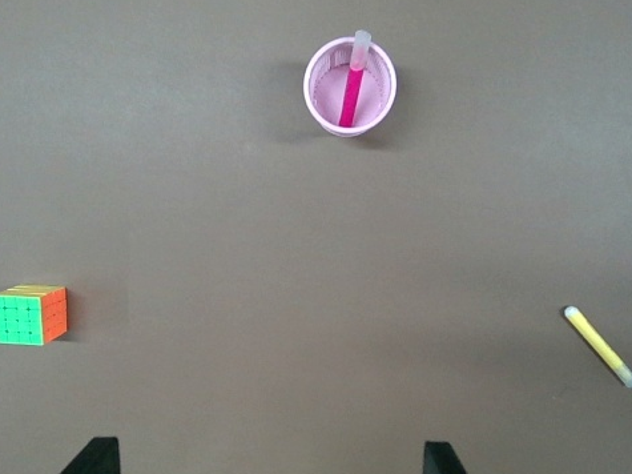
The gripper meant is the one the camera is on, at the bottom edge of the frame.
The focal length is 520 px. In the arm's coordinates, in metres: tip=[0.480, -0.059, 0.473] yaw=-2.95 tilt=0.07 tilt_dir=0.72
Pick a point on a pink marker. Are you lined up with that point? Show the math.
Pink marker: pixel (361, 40)
Going straight down, the gripper lands at: (321, 278)
Gap right in the picture ≈ 0.044 m
Gap up in the picture ≈ 0.239 m
Picture right, in the arm's axes = (cos(yaw), sin(yaw)) = (cos(-2.95), sin(-2.95)) = (-0.982, -0.190)
Picture up, in the arm's axes = (-sin(yaw), cos(yaw)) = (0.190, -0.982)
Move = gap right * picture right + gap up * picture up = 0.044 * (-0.982, -0.190) + 0.239 * (0.190, -0.982) = (0.002, -0.243) m
New position = tip + move = (0.480, -0.059) + (0.002, -0.243) = (0.482, -0.302) m
Length of the move = sqrt(0.002^2 + (-0.243)^2) = 0.243 m
Lined up (within 0.02 m)? 0.243 >= 0.02, so no
